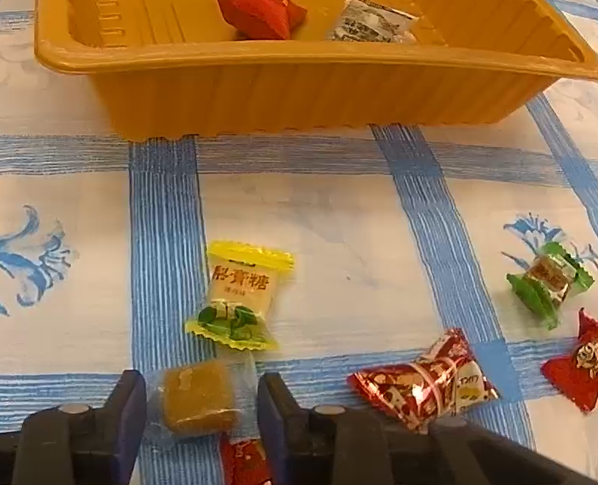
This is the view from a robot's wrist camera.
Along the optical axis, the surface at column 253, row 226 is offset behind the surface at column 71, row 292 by 1.4 inches.
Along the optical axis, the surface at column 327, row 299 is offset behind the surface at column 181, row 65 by 1.4 inches.
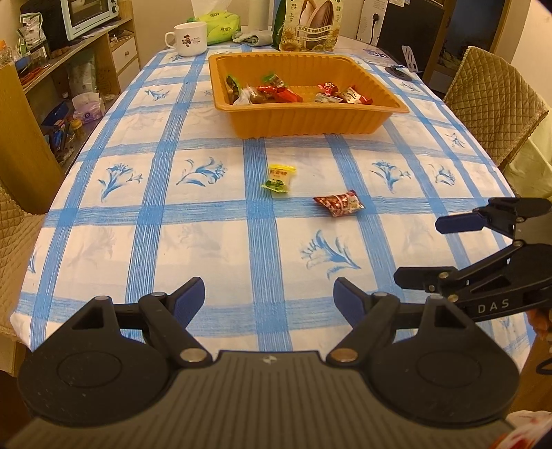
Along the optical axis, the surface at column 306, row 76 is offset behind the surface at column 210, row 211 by 6.7 inches.
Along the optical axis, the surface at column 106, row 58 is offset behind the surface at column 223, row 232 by 23.2 inches.
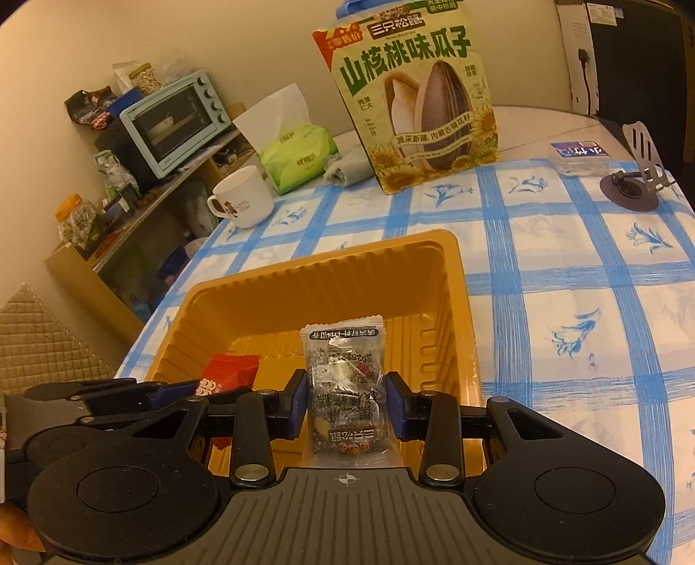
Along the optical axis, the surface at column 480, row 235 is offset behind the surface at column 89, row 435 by 8.7 inches.
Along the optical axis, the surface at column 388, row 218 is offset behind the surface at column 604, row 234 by 5.6 inches.
